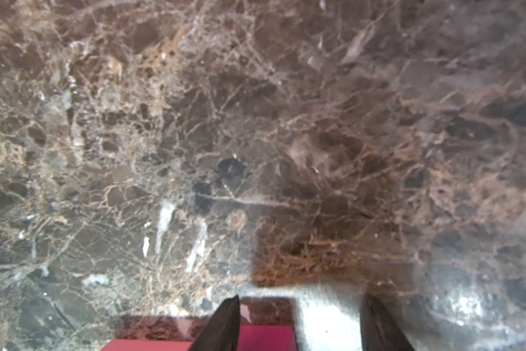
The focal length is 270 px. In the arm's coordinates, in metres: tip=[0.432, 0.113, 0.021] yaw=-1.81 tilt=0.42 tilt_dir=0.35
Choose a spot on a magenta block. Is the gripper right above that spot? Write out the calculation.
Magenta block: at (270, 350)
Spot straight below the gripper: (302, 298)
Offset right in the picture ~ -0.010 m
Offset up in the picture ~ -0.014 m
Picture right, in the arm's axes = (cos(yaw), sin(yaw)) = (cos(-1.81), sin(-1.81)) = (-0.237, -0.972)
Picture up, in the arm's axes = (-sin(yaw), cos(yaw)) = (0.972, -0.237)
Move = offset right * picture right + offset up * picture up = -0.010 * (-0.237, -0.972) + (-0.014) * (0.972, -0.237) = (-0.011, 0.013) m
New position = tip + move = (0.432, 0.113) + (-0.011, 0.013) = (0.421, 0.126) m
Distance to move = sqrt((-0.011)**2 + 0.013**2) = 0.017 m
Lined up (within 0.02 m)? 0.017 < 0.02, so yes
